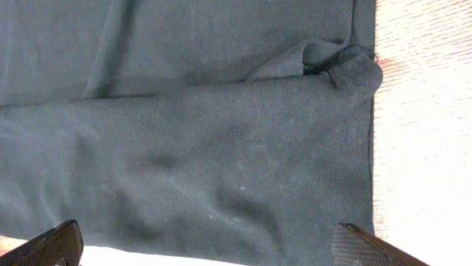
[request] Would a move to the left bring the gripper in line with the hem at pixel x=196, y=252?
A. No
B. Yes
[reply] B. Yes
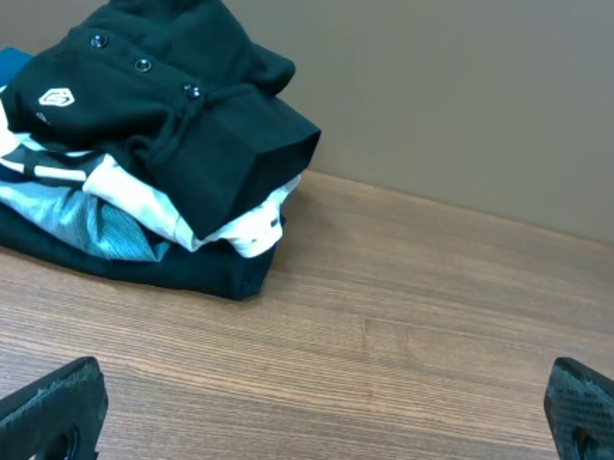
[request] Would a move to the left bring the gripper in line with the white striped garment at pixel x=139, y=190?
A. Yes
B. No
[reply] A. Yes
